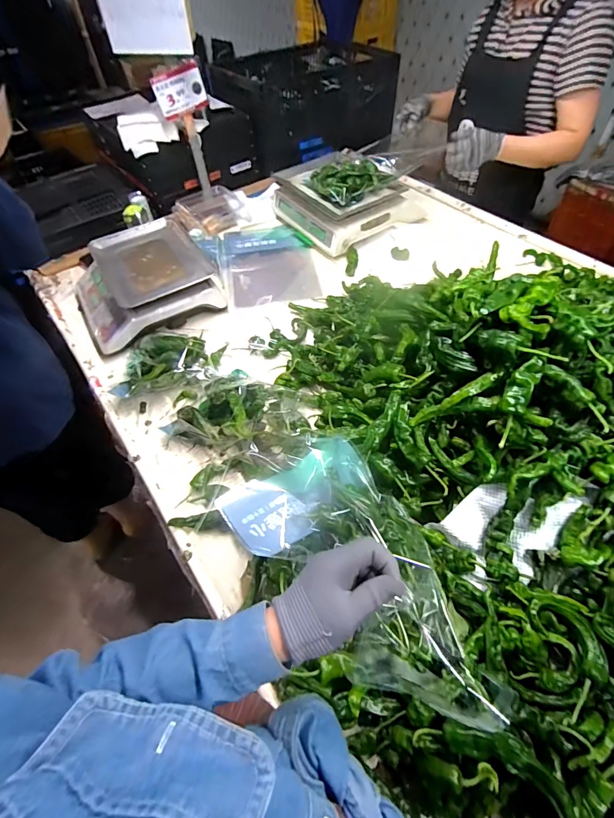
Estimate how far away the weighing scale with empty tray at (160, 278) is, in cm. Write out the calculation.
Edge pixels: (82, 315), (210, 261)
Real span ≈ 34.9 cm
Span in the image = √((210 − 82)² + (315 − 261)²) = 139 px
Focal length ≈ 390 px
Distance = focal length × real span / span in the image = 390 × 34.9 / 139 = 97.9 cm
